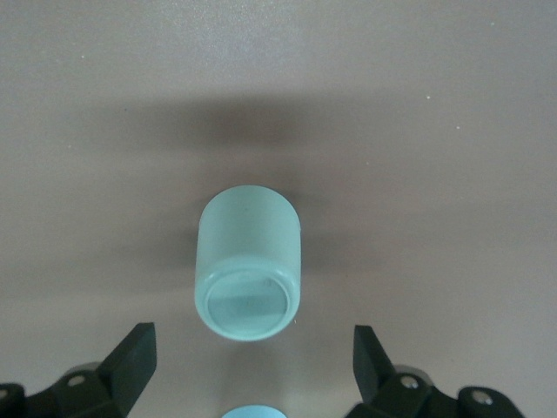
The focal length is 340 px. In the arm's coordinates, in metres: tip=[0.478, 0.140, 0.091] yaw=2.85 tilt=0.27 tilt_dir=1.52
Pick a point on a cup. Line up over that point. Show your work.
Cup: at (250, 262)
Spot straight below the gripper: (257, 310)
Error right in the image ≈ -0.003 m
Error up in the image ≈ 0.028 m
Image right, in the arm's axes = (cos(yaw), sin(yaw)) = (cos(2.85), sin(2.85)) = (-0.958, 0.287)
Image up, in the arm's axes = (-sin(yaw), cos(yaw)) = (-0.287, -0.958)
Move = error right × image right + error up × image up = -0.003 × (-0.958, 0.287) + 0.028 × (-0.287, -0.958) = (-0.005, -0.028) m
Goal = tip + move = (0.478, 0.140) + (-0.005, -0.028) = (0.473, 0.112) m
Distance to move = √((-0.005)² + (-0.028)²) = 0.028 m
Lined up already (within 0.02 m)? 0.028 ≥ 0.02, so no
